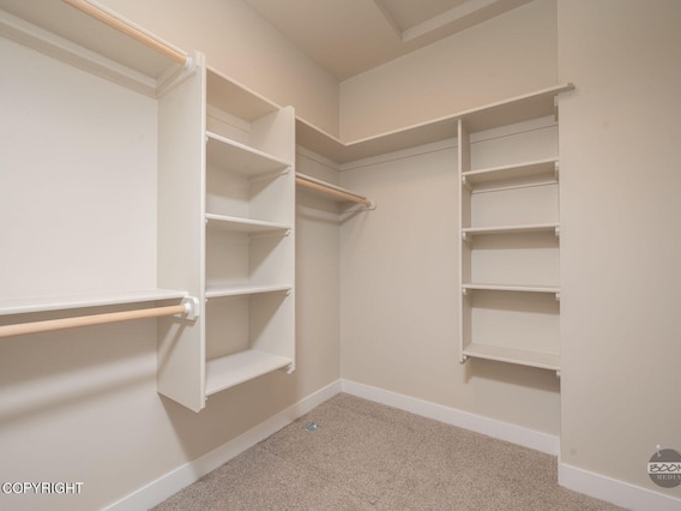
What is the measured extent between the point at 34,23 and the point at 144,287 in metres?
1.12

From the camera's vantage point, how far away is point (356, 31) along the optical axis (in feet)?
7.52

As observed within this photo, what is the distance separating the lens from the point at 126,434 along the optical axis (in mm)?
1464

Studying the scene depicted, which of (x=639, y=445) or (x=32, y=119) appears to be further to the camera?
(x=639, y=445)

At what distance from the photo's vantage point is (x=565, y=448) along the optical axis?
5.64ft

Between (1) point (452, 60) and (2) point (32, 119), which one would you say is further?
(1) point (452, 60)

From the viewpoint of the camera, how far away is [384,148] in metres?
2.51

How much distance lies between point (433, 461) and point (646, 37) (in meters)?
2.51

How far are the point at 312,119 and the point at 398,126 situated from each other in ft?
2.34

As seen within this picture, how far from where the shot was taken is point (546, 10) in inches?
77.9

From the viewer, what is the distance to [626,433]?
1.58m

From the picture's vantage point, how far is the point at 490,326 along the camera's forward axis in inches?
85.6

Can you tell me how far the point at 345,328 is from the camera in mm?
2873

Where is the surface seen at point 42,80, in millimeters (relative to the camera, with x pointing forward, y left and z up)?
(1251, 1191, 697)

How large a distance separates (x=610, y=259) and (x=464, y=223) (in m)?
0.76

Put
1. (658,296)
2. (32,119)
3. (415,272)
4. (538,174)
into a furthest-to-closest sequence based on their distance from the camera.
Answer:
(415,272), (538,174), (658,296), (32,119)

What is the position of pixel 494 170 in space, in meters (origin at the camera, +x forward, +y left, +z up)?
(1.91, -0.93, 0.51)

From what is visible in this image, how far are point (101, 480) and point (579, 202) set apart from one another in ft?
8.76

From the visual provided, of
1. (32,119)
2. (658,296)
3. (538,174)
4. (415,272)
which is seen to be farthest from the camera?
(415,272)

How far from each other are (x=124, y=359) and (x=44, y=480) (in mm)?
490

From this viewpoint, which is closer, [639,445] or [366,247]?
[639,445]

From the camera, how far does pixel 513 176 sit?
2.08 meters

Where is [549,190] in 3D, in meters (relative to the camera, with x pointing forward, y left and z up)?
(2.00, -1.32, 0.41)
